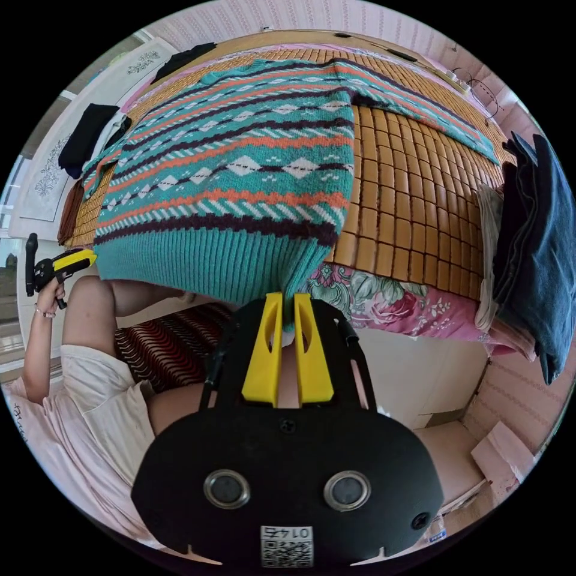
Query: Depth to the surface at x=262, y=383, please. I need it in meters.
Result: 0.062 m
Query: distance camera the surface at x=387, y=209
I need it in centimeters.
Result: 20.2 cm
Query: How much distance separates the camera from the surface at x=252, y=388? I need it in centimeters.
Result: 6.0 cm
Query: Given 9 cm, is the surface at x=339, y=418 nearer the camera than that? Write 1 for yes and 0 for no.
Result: 1
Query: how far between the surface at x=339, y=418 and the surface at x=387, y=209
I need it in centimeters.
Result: 25.9 cm
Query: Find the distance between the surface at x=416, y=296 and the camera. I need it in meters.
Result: 0.209 m
